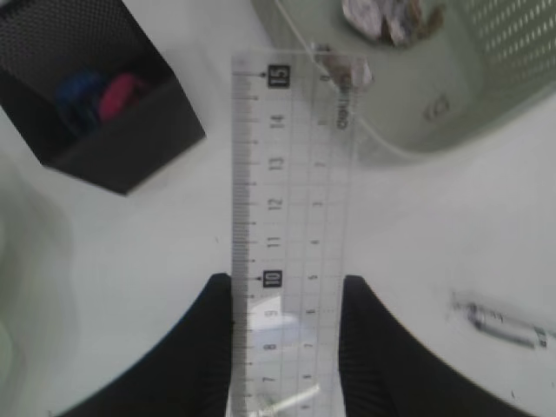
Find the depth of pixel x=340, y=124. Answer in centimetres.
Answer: 10.5
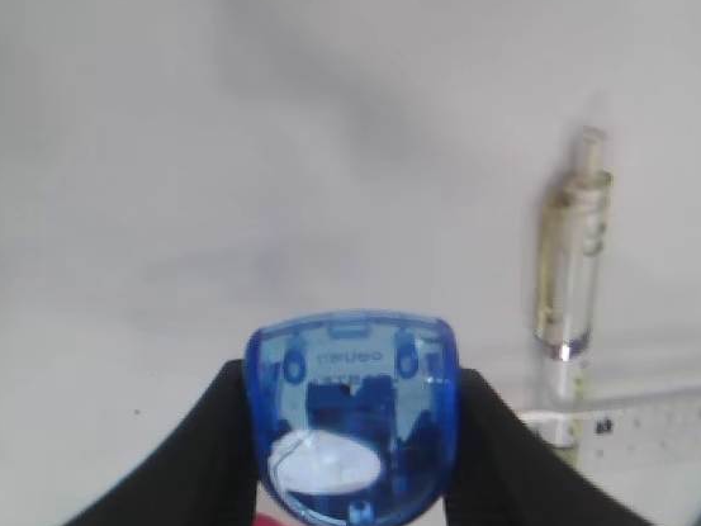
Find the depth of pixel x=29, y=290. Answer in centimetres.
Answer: 15.4
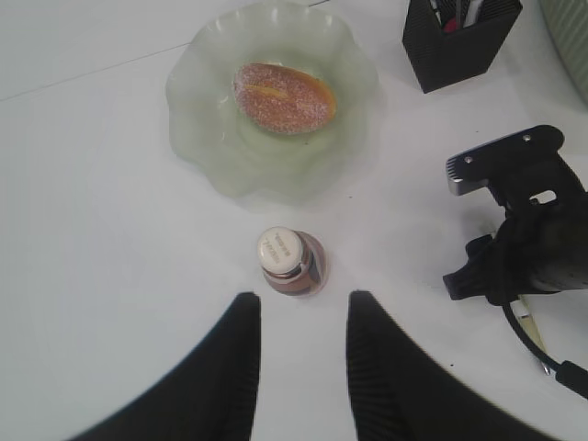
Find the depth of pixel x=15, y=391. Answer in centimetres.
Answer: 47.7
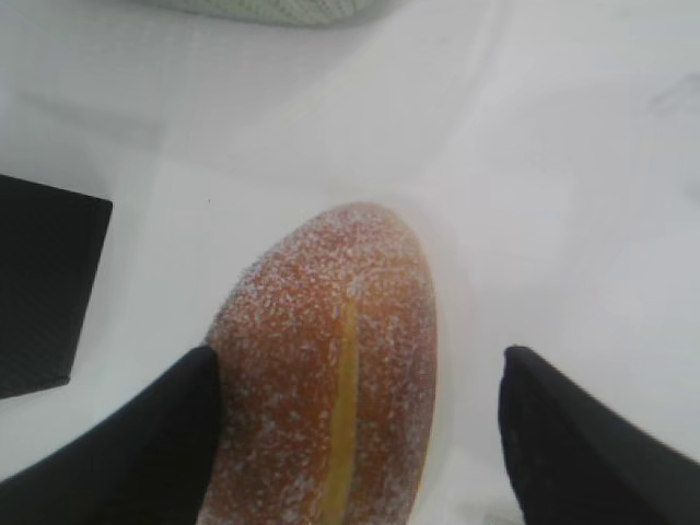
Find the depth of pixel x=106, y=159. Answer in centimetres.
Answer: 20.8
